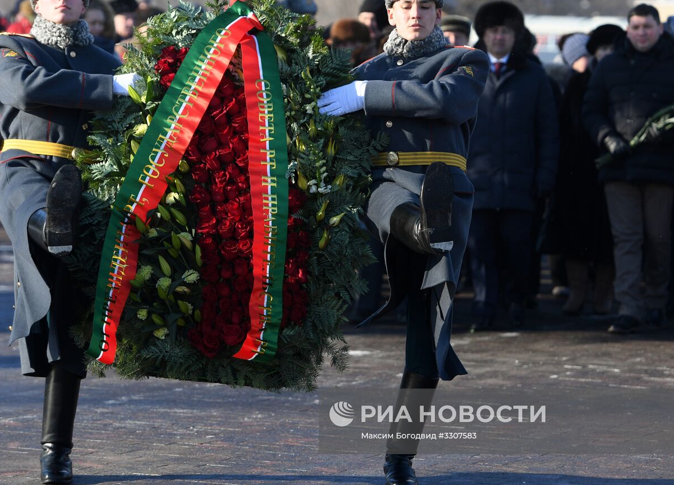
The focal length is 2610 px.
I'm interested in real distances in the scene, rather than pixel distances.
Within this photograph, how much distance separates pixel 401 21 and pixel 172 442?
243cm

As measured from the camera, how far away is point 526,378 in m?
16.1

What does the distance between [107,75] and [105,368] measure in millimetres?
1242

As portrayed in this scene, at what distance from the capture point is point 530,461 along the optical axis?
38.8 feet

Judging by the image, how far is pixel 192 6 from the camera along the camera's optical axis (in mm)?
11196

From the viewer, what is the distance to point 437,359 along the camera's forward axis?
10911mm

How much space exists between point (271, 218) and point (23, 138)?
1.32m

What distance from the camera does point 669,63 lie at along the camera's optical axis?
19.7m

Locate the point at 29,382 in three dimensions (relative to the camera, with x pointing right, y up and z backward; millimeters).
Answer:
(-1838, -836, -15594)

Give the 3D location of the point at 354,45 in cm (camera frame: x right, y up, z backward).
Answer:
(15, 175, -2306)

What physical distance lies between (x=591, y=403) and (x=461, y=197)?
3456 mm

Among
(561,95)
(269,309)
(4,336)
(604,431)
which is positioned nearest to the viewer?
(269,309)

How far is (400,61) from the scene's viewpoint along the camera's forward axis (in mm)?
11577

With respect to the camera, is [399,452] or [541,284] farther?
[541,284]

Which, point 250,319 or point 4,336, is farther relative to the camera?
point 4,336

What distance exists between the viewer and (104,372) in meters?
11.2

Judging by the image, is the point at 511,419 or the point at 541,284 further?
the point at 541,284

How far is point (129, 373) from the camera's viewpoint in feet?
35.6

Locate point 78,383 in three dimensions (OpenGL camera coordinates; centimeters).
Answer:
(-113, -62, -1141)

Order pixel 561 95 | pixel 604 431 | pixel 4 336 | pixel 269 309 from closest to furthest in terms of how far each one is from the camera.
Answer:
1. pixel 269 309
2. pixel 604 431
3. pixel 4 336
4. pixel 561 95

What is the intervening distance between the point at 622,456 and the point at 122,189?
9.32ft

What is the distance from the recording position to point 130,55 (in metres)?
11.1

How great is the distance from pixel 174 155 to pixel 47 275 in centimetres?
79
